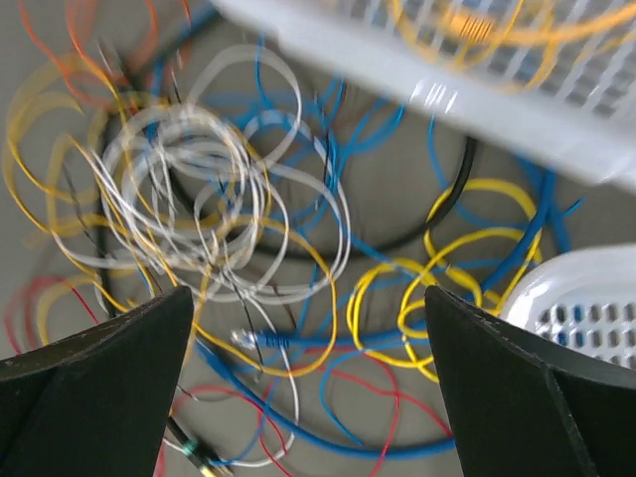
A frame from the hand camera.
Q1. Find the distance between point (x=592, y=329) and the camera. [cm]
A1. 23.5 cm

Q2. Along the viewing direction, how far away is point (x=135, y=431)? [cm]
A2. 10.0 cm

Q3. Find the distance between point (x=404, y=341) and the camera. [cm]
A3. 26.3 cm

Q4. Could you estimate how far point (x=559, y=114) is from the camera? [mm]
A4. 138 mm

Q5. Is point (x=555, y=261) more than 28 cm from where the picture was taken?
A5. no

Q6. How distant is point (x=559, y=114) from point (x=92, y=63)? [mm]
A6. 317 mm

